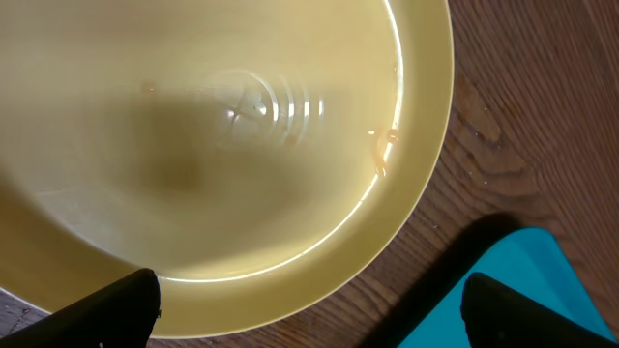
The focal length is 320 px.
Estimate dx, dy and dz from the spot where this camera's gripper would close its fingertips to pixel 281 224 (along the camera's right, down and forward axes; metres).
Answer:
(-0.014, -0.009, 0.061)

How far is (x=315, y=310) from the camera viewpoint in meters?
0.186

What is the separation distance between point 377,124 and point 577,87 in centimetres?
15.7

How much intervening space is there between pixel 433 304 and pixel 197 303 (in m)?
0.148

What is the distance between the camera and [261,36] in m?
0.129

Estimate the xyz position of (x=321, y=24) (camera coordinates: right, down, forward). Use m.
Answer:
(0.004, -0.065, 0.136)

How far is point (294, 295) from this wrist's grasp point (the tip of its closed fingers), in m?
0.062

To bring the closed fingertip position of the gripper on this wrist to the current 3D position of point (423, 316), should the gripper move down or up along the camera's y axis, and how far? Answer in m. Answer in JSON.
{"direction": "down", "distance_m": 0.059}

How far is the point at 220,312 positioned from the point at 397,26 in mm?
154

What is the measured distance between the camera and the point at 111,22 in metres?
0.111

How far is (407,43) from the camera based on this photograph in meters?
0.146

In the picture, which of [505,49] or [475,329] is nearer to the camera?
[475,329]

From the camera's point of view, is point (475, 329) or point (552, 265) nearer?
point (475, 329)

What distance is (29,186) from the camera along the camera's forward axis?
11.3 cm

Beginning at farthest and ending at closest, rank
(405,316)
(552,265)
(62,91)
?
1. (552,265)
2. (405,316)
3. (62,91)

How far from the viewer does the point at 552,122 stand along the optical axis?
209 millimetres

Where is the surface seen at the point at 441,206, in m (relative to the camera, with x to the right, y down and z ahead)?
(0.082, 0.020, 0.197)

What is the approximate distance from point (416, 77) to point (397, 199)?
6.0 cm

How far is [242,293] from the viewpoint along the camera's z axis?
0.149 metres

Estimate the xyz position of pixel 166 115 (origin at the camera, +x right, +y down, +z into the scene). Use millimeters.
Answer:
(-58, -24, 126)

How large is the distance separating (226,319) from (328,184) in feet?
0.256

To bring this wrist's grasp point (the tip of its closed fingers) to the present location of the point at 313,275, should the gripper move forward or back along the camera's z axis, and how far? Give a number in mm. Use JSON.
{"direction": "forward", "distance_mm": 62}

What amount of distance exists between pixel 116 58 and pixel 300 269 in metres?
0.121

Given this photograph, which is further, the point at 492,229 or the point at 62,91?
the point at 492,229

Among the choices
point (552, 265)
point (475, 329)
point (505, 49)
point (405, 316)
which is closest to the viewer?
point (475, 329)

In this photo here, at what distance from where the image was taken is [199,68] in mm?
125

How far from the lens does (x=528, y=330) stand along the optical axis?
68 mm
